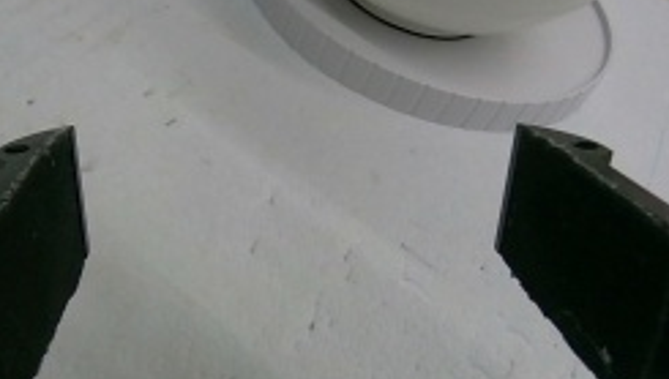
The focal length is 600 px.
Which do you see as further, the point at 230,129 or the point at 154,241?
the point at 230,129

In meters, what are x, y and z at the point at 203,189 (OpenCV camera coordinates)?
(-0.040, 0.000, 0.176)

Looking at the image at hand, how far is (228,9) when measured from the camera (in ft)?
0.762

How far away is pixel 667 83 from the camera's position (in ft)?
1.020

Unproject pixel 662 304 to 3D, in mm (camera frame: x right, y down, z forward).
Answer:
(39, 14, 79)

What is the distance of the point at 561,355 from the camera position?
0.179 meters

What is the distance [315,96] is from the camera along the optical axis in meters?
0.218

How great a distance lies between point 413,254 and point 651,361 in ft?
0.353

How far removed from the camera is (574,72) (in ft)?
0.861

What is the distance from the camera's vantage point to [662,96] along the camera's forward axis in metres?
0.300

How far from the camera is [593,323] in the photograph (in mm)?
90

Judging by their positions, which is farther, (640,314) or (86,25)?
(86,25)

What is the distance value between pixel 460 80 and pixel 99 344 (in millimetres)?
160

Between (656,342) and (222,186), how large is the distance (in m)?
0.125

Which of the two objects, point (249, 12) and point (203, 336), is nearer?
point (203, 336)

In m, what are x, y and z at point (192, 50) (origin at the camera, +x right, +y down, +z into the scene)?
(-0.052, -0.051, 0.211)

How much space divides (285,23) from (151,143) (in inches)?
3.15

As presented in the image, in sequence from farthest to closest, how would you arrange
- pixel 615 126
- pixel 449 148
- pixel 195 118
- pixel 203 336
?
pixel 615 126
pixel 449 148
pixel 195 118
pixel 203 336

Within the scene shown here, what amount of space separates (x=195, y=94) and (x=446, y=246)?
97mm

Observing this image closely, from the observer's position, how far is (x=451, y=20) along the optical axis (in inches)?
8.68

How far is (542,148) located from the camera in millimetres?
101

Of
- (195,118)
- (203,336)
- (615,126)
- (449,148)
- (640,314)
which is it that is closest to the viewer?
(640,314)

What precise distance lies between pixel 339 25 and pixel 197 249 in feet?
0.359
